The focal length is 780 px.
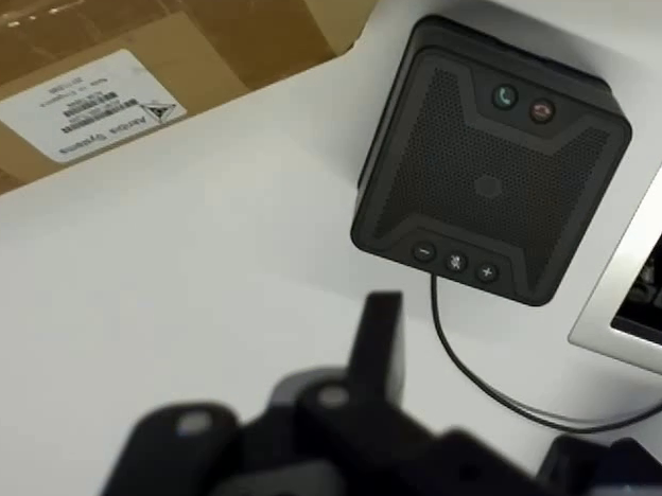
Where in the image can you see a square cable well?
(630,263)

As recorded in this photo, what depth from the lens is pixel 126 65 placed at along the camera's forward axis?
38.1cm

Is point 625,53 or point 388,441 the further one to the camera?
point 625,53

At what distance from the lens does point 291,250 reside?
1.655 feet

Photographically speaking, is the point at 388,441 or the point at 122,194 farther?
the point at 122,194

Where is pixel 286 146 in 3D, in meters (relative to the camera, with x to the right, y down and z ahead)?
(-0.025, -0.060, 0.472)

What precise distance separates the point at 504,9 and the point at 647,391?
29.0cm

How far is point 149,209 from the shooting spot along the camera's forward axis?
1.645 ft

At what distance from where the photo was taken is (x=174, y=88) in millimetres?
396

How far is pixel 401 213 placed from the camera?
1.309 feet

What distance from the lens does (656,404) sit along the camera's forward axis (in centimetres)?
53.2

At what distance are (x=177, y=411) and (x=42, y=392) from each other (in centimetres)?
49.9

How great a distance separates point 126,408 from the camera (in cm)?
57.6

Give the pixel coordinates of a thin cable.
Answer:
(453, 357)

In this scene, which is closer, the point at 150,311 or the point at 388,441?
the point at 388,441

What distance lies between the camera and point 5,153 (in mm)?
421

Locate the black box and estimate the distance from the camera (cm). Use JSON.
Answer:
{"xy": [486, 178], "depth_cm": 38.9}

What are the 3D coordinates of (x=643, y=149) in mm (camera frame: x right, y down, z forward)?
(190, -60, 450)

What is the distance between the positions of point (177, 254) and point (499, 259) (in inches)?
8.33

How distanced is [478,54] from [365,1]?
61 millimetres
